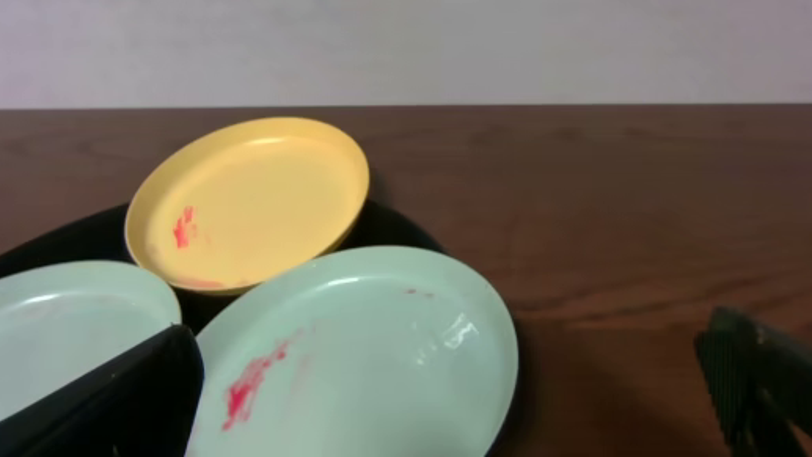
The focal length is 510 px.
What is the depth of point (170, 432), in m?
0.086
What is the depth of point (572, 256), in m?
0.376
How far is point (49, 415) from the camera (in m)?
0.064
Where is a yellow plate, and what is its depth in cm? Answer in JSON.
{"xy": [247, 204], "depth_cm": 40.6}
